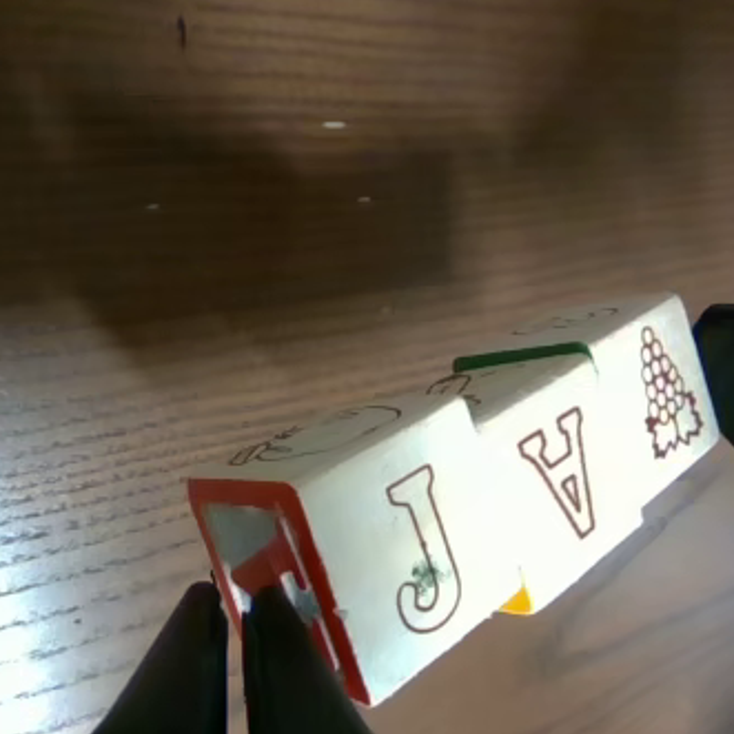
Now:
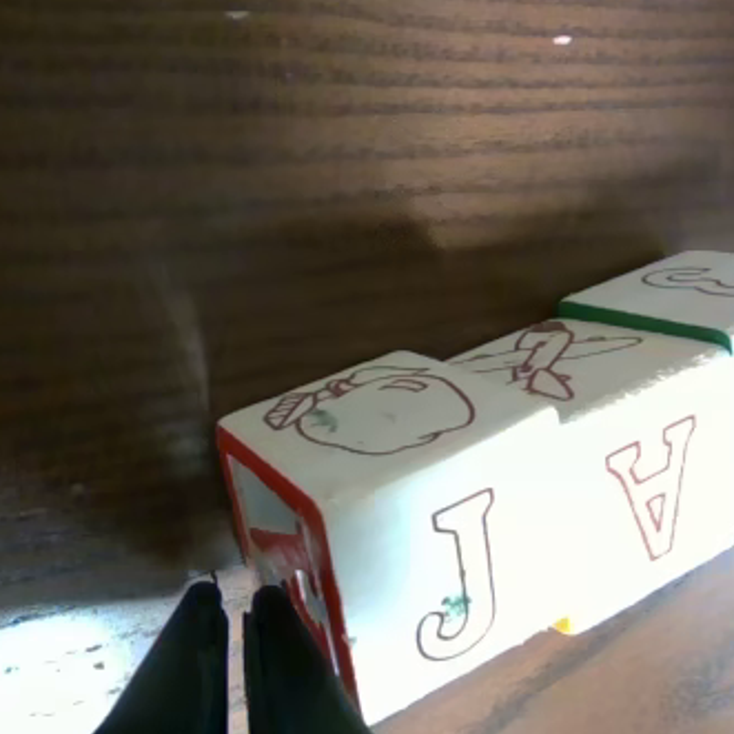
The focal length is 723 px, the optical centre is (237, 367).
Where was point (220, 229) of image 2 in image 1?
[143, 330]
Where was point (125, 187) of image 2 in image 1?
[82, 309]
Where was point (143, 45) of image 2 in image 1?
[91, 227]
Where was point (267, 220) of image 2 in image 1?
[172, 322]
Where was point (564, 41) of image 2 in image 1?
[362, 197]
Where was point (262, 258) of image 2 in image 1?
[171, 346]
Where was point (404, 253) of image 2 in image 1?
[266, 337]
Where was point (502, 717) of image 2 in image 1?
hidden
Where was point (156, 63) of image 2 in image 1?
[99, 236]
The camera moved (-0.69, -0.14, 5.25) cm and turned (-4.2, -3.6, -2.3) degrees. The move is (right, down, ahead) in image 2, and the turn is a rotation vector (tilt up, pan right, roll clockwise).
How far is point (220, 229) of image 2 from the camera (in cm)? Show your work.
In image 1: (143, 330)
Lens distortion: small
With the camera's turn undone = (143, 330) rotated by (4.2, 3.6, 2.3) degrees = (191, 274)
Parallax in y = 274 − 229 = 45 px
Pixels from centre = 274 − 367 = -93 px
Depth = (focal length × move down − pixels from centre × move ahead) / parallax = (723 × (-0.14) − (-93) × 5.25) / 45 = (-101.22 − (-488.25)) / 45 = 387.03 / 45 = 8.6 cm
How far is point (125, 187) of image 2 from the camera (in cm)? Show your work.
In image 1: (82, 309)
Lens distortion: small
With the camera's turn undone = (82, 309) rotated by (4.2, 3.6, 2.3) degrees = (131, 251)
Parallax in y = 251 − 187 = 64 px
Pixels from centre = 251 − 367 = -116 px
Depth = (focal length × move down − pixels from centre × move ahead) / parallax = (723 × (-0.14) − (-116) × 5.25) / 64 = (-101.22 − (-609)) / 64 = 507.78 / 64 = 7.9 cm
